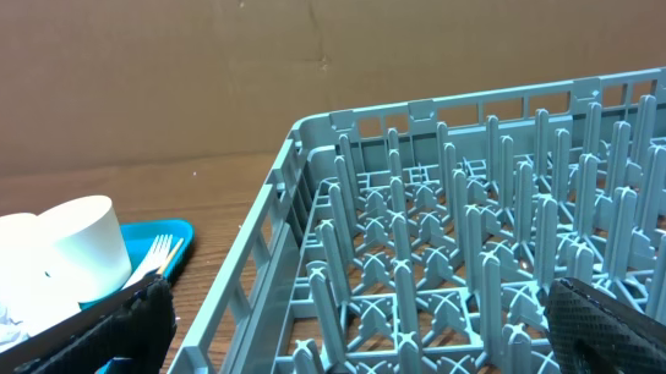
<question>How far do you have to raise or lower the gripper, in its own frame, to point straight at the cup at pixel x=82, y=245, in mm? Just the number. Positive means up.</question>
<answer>-149</answer>
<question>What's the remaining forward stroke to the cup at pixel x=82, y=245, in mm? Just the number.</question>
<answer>210</answer>
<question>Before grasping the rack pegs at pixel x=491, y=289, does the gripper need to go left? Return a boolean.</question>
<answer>false</answer>
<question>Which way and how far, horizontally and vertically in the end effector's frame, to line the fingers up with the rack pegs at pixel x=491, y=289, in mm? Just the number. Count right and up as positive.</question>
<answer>(80, -106)</answer>
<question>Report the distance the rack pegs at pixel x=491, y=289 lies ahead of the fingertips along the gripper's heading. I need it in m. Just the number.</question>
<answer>0.115</answer>
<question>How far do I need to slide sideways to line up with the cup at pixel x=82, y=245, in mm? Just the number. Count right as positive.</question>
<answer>-248</answer>
